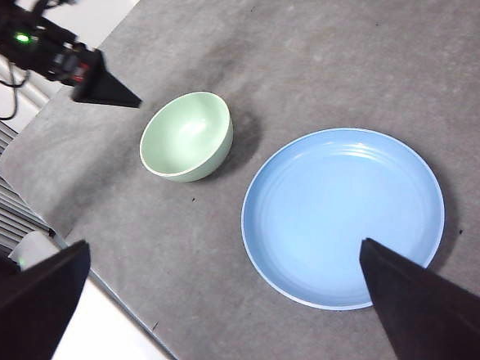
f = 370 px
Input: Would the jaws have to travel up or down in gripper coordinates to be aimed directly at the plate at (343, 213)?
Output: down
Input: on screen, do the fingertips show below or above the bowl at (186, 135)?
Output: below
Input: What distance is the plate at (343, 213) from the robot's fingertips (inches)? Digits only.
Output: 11.6
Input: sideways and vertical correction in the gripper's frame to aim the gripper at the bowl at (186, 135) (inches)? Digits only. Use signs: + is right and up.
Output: (-2.2, -3.5)
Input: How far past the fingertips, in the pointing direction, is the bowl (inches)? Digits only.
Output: 16.7
